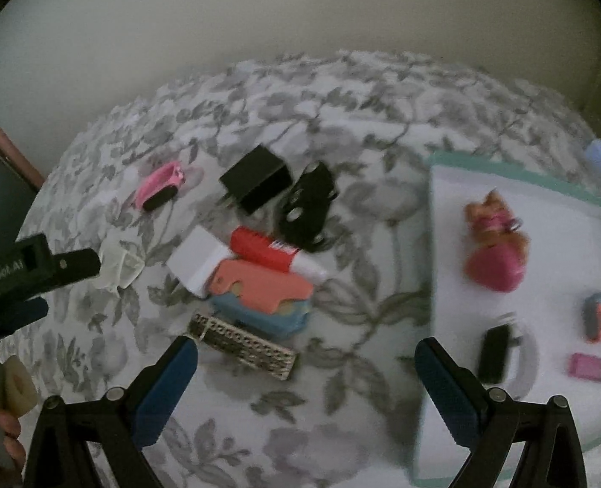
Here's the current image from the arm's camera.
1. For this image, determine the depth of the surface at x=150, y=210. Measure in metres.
0.256 metres.
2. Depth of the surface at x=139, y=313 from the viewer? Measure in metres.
It's 0.203 metres away.
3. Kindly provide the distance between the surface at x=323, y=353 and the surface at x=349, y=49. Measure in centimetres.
That's roughly 47.4 centimetres.
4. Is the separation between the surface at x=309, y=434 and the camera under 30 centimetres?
yes
